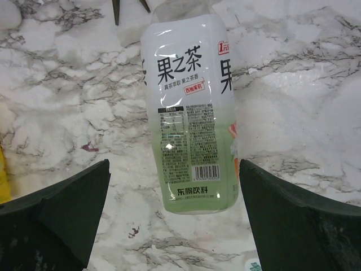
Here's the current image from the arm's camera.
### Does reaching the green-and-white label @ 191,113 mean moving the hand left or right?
right

